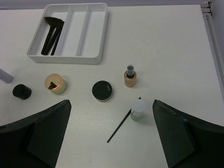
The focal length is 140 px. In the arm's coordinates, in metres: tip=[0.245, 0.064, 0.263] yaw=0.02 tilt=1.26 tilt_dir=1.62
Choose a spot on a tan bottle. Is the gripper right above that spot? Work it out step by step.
Tan bottle: at (130, 77)
Where the gripper would land: (121, 128)
Gap right in the image ~ 0.033 m
Gap up in the image ~ 0.131 m
Image right, in the arm's axes = (cos(yaw), sin(yaw)) = (cos(0.02), sin(0.02)) = (1.000, 0.020)
Image up, in the arm's axes = (-sin(yaw), cos(yaw)) = (-0.020, 1.000)
Move = gap right * image right + gap up * image up = 0.033 * (1.000, 0.020) + 0.131 * (-0.020, 1.000) = (0.030, 0.132) m
New position = tip + move = (0.245, 0.064) + (0.030, 0.132) = (0.275, 0.196) m
Length of the move = sqrt(0.030**2 + 0.132**2) = 0.135 m
Lined up (within 0.02 m)? 0.135 >= 0.02, so no
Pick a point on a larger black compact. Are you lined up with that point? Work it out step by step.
Larger black compact: at (101, 91)
Where the gripper would land: (121, 128)
Gap right in the image ~ -0.055 m
Gap up in the image ~ 0.106 m
Image right, in the arm's axes = (cos(yaw), sin(yaw)) = (cos(0.02), sin(0.02)) = (1.000, 0.020)
Image up, in the arm's axes = (-sin(yaw), cos(yaw)) = (-0.020, 1.000)
Move = gap right * image right + gap up * image up = -0.055 * (1.000, 0.020) + 0.106 * (-0.020, 1.000) = (-0.057, 0.105) m
New position = tip + move = (0.245, 0.064) + (-0.057, 0.105) = (0.188, 0.169) m
Length of the move = sqrt((-0.057)**2 + 0.105**2) = 0.119 m
Lined up (within 0.02 m)? 0.119 >= 0.02, so no
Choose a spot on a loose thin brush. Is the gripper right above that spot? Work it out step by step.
Loose thin brush: at (122, 121)
Where the gripper would land: (121, 128)
Gap right in the image ~ 0.005 m
Gap up in the image ~ 0.017 m
Image right, in the arm's axes = (cos(yaw), sin(yaw)) = (cos(0.02), sin(0.02)) = (1.000, 0.020)
Image up, in the arm's axes = (-sin(yaw), cos(yaw)) = (-0.020, 1.000)
Move = gap right * image right + gap up * image up = 0.005 * (1.000, 0.020) + 0.017 * (-0.020, 1.000) = (0.005, 0.017) m
New position = tip + move = (0.245, 0.064) + (0.005, 0.017) = (0.250, 0.081) m
Length of the move = sqrt(0.005**2 + 0.017**2) = 0.018 m
Lined up (within 0.02 m)? 0.018 < 0.02, so yes
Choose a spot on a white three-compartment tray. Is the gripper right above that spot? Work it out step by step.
White three-compartment tray: at (66, 59)
Where the gripper would land: (121, 128)
Gap right in the image ~ -0.182 m
Gap up in the image ~ 0.229 m
Image right, in the arm's axes = (cos(yaw), sin(yaw)) = (cos(0.02), sin(0.02)) = (1.000, 0.020)
Image up, in the arm's axes = (-sin(yaw), cos(yaw)) = (-0.020, 1.000)
Move = gap right * image right + gap up * image up = -0.182 * (1.000, 0.020) + 0.229 * (-0.020, 1.000) = (-0.187, 0.225) m
New position = tip + move = (0.245, 0.064) + (-0.187, 0.225) = (0.058, 0.289) m
Length of the move = sqrt((-0.187)**2 + 0.225**2) = 0.293 m
Lined up (within 0.02 m)? 0.293 >= 0.02, so no
